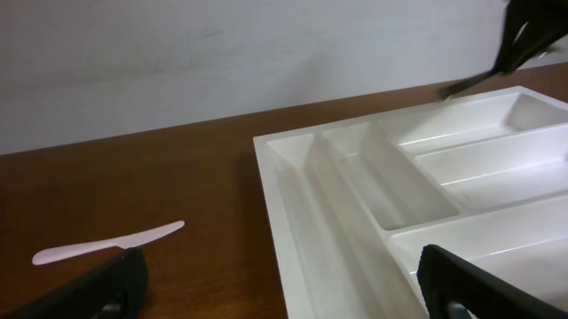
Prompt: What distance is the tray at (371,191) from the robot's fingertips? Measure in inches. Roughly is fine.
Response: Distance is 12 inches.

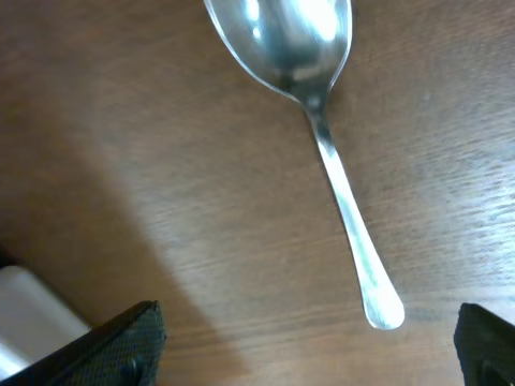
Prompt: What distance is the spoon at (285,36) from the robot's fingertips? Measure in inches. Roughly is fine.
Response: Distance is 3 inches.

